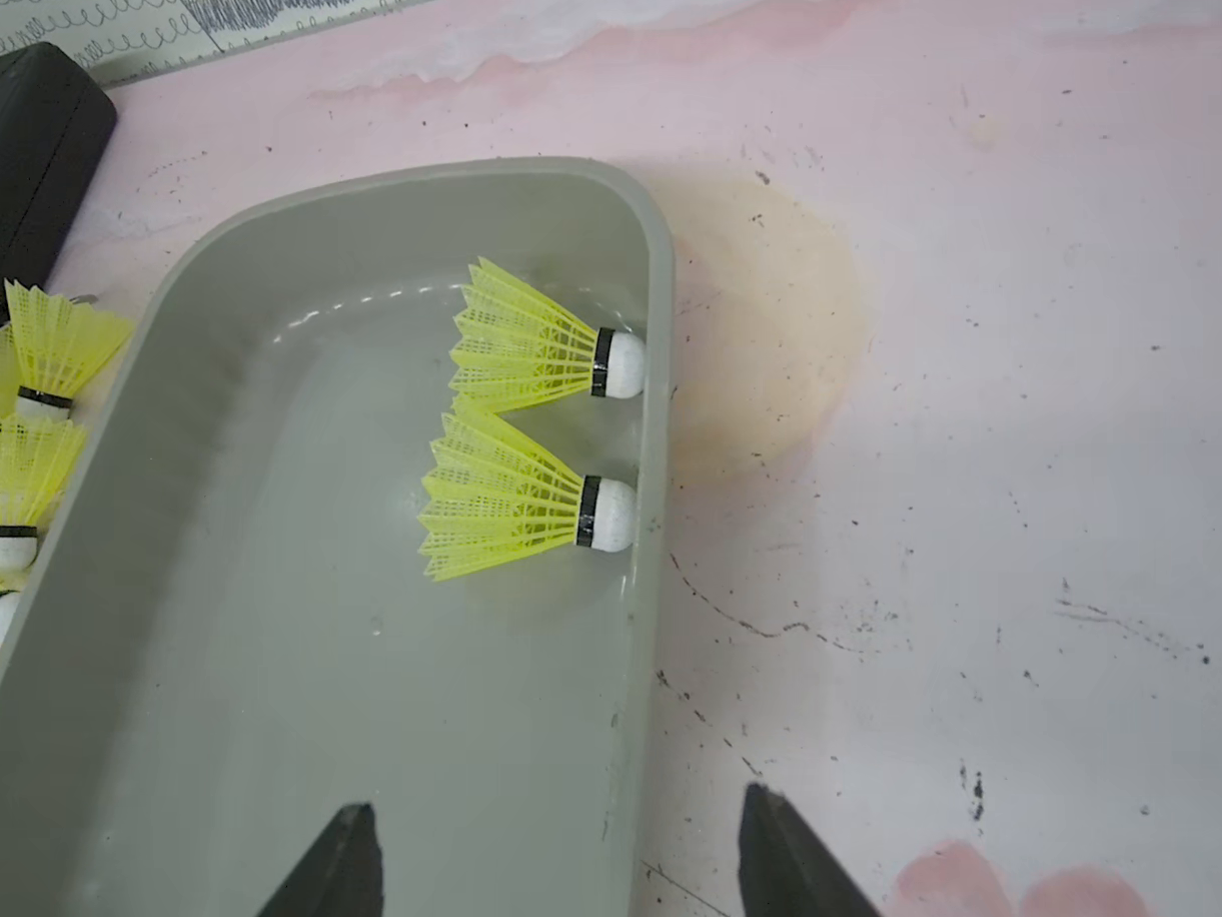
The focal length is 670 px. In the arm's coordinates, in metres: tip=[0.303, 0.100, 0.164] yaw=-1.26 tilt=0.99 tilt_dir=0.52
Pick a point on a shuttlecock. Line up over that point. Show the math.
Shuttlecock: at (532, 356)
Spot straight below the gripper: (693, 840)
Error right in the picture ~ -0.042 m
Error up in the picture ~ 0.155 m
Picture right, in the arm's axes = (cos(yaw), sin(yaw)) = (cos(-1.26), sin(-1.26)) = (0.306, -0.952)
Picture up, in the arm's axes = (-sin(yaw), cos(yaw)) = (0.952, 0.306)
Move = error right * picture right + error up * picture up = -0.042 * (0.306, -0.952) + 0.155 * (0.952, 0.306) = (0.135, 0.087) m
Goal = tip + move = (0.303, 0.100) + (0.135, 0.087) = (0.438, 0.187) m
Length of the move = sqrt(0.135**2 + 0.087**2) = 0.161 m
Lined up already (within 0.02 m)? 0.161 >= 0.02, so no
